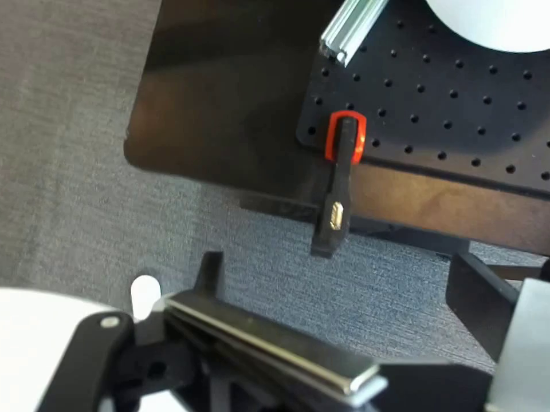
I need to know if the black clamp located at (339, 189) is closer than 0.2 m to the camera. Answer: No
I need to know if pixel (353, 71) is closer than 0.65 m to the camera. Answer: Yes
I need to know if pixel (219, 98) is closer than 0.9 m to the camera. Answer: Yes
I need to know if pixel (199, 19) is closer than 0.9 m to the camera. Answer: Yes
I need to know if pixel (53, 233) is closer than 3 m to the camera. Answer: Yes
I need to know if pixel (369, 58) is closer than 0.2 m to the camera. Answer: No
